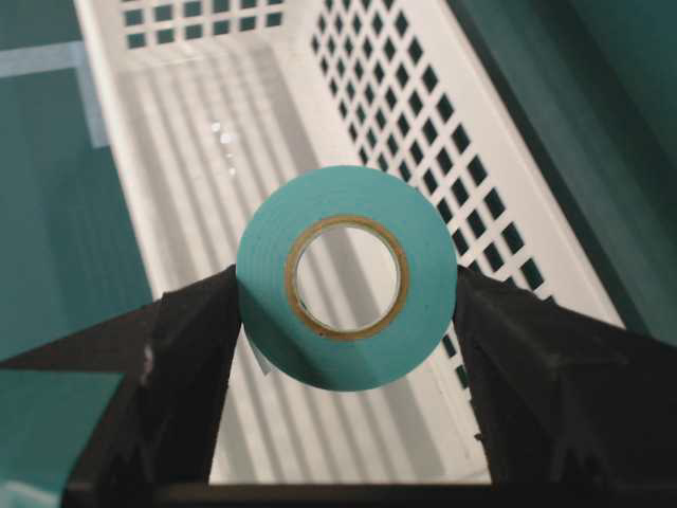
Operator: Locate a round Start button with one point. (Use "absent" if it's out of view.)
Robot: absent
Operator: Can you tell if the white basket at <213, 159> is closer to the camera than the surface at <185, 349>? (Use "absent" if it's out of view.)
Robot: no
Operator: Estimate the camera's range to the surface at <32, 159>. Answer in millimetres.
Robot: Looks like 358 mm.
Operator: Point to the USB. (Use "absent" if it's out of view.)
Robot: absent
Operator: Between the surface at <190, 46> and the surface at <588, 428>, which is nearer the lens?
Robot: Closer: the surface at <588, 428>
